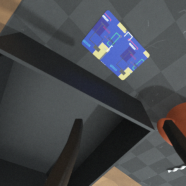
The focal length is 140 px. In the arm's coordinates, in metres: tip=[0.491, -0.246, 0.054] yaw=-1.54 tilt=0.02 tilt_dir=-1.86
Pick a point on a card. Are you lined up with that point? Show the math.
Card: pixel (115, 46)
Spot straight below the gripper: (111, 73)
Error right in the picture ~ 0.003 m
Error up in the picture ~ 0.041 m
Picture right, in the arm's axes = (cos(yaw), sin(yaw)) = (cos(-1.54), sin(-1.54)) = (0.031, -1.000)
Picture up, in the arm's axes = (-sin(yaw), cos(yaw)) = (1.000, 0.031)
Move = error right * picture right + error up * picture up = 0.003 * (0.031, -1.000) + 0.041 * (1.000, 0.031) = (0.041, -0.002) m
Goal = tip + move = (0.491, -0.246) + (0.041, -0.002) = (0.532, -0.248) m
Length of the move = sqrt(0.041**2 + (-0.002)**2) = 0.041 m
Lined up (within 0.02 m)? 0.041 >= 0.02, so no
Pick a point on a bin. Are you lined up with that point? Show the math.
Bin: pixel (45, 115)
Spot straight below the gripper: (111, 73)
Error right in the picture ~ -0.118 m
Error up in the picture ~ -0.082 m
Picture right, in the arm's axes = (cos(yaw), sin(yaw)) = (cos(-1.54), sin(-1.54)) = (0.031, -1.000)
Picture up, in the arm's axes = (-sin(yaw), cos(yaw)) = (1.000, 0.031)
Move = error right * picture right + error up * picture up = -0.118 * (0.031, -1.000) + (-0.082) * (1.000, 0.031) = (-0.086, 0.115) m
Goal = tip + move = (0.491, -0.246) + (-0.086, 0.115) = (0.405, -0.131) m
Length of the move = sqrt((-0.086)**2 + 0.115**2) = 0.144 m
Lined up (within 0.02 m)? 0.144 >= 0.02, so no
